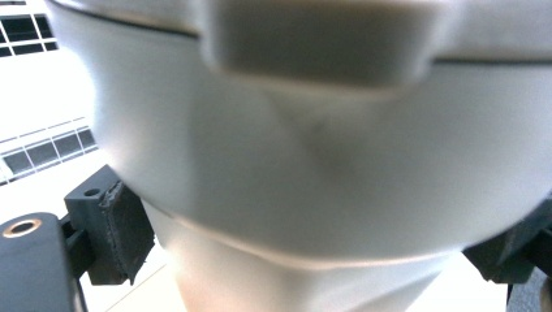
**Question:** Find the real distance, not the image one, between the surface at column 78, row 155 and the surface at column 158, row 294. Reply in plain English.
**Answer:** The estimated distance from the surface at column 158, row 294 to the surface at column 78, row 155 is 0.310 meters.

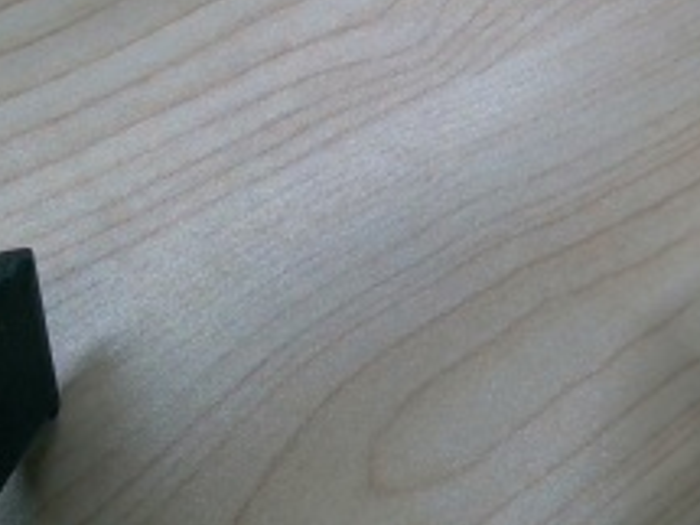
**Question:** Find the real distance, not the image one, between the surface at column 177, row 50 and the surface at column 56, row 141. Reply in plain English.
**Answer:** The estimated distance from the surface at column 56, row 141 to the surface at column 177, row 50 is 0.025 meters.

